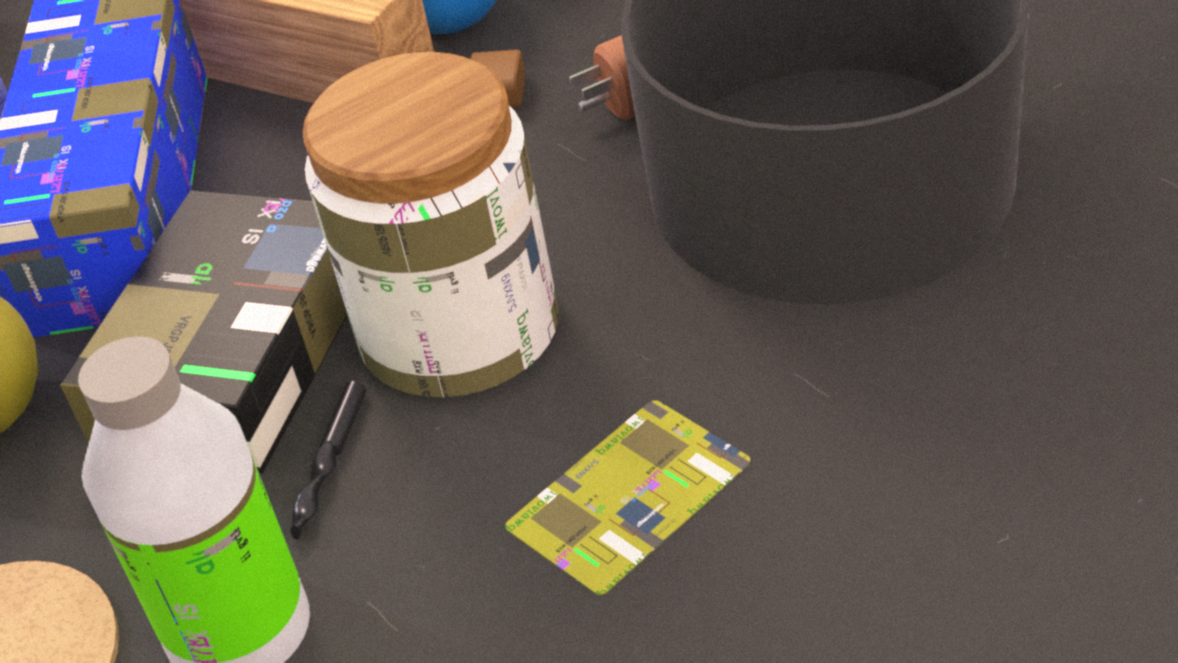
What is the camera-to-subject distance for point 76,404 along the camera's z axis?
73.1cm

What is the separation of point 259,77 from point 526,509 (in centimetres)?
33.4

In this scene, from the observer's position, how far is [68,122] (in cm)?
81.2

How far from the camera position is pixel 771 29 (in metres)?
0.851

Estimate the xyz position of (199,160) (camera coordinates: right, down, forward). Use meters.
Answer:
(-0.194, -0.085, 0.891)

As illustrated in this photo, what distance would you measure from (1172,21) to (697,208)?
0.282m

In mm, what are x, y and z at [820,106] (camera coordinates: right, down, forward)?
(110, -107, 849)

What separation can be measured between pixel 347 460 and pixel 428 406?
0.136ft

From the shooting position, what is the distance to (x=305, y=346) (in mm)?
754

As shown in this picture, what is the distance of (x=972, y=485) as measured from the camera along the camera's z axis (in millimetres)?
676

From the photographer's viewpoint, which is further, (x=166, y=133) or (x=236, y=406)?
(x=166, y=133)

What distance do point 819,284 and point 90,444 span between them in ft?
1.016

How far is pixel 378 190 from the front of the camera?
26.32 inches

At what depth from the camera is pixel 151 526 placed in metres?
0.592

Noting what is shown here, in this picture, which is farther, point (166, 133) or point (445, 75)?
point (166, 133)

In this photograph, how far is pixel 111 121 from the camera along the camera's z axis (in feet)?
2.653

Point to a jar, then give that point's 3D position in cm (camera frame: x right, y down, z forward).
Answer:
(432, 223), at (-5.9, -4.1, 67.5)
